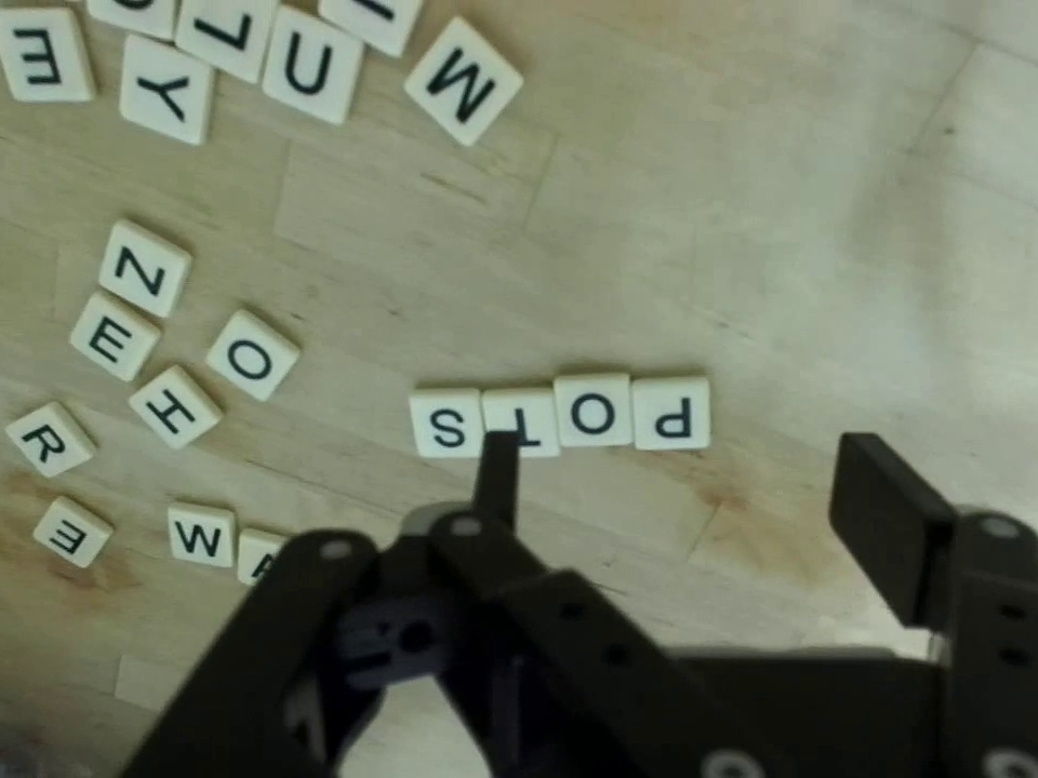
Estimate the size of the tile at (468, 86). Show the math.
Real size ≈ 1.9 cm
Edge pixels: (428, 51), (499, 114)
Apparent size = sqrt((499 - 428)^2 + (114 - 51)^2) = 95 px
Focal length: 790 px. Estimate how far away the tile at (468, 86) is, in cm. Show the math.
Distance from the camera = focal length * real size / apparent size = 790 * 1.9 / 95 = 15.8 cm
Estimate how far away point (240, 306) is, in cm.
20.0
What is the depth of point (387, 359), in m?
0.202
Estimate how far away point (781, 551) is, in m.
0.214
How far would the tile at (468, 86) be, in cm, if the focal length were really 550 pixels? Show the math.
Distance from the camera = focal length * real size / apparent size = 550 * 1.9 / 95 = 11.0 cm
